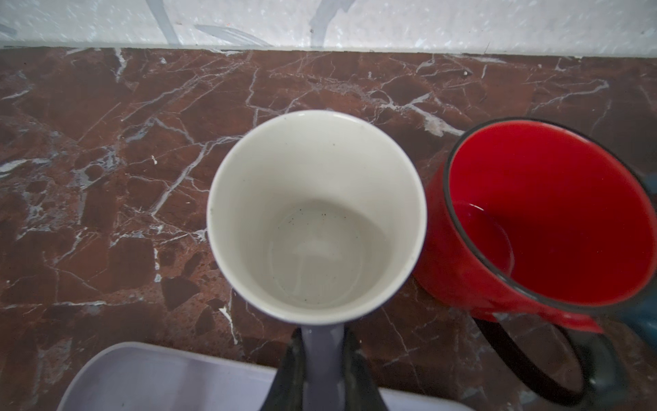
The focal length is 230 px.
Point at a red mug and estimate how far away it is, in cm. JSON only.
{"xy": [541, 240], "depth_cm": 14.4}
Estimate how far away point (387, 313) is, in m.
0.17
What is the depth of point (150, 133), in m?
0.24
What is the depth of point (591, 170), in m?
0.12
